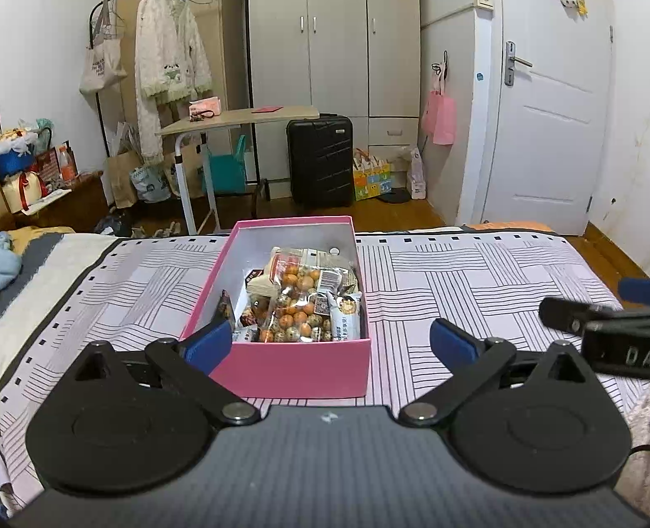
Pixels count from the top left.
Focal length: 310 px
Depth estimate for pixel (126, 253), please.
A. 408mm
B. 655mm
B
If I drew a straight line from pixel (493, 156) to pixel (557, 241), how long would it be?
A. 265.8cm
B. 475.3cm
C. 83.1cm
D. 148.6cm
C
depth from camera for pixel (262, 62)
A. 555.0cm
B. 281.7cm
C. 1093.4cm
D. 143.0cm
D
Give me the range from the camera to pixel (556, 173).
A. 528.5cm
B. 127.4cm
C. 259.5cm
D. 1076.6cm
B
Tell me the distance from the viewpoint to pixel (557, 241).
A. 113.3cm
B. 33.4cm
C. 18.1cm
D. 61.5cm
D
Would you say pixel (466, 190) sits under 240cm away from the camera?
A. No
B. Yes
B
